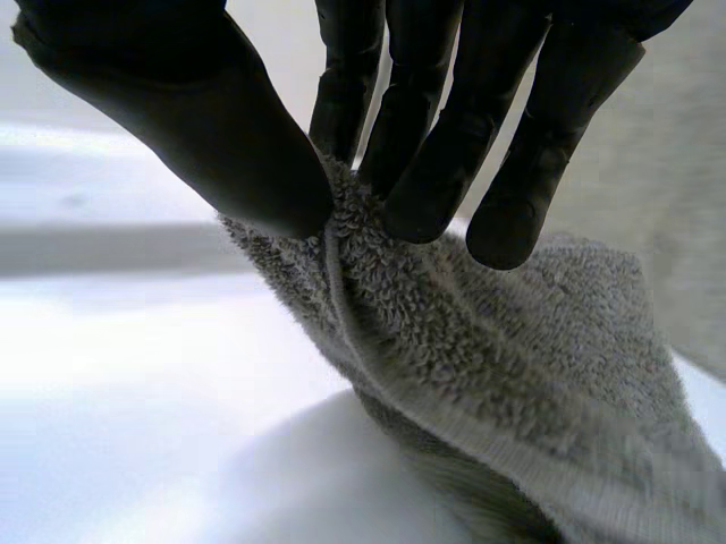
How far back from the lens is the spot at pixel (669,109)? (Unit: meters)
0.537
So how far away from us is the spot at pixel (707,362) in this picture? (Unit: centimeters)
52.9
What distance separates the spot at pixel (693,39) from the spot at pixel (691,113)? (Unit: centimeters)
8.4
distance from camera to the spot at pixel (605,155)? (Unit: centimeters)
59.7
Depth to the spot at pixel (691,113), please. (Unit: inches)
20.6
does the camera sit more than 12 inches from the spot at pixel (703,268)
Yes
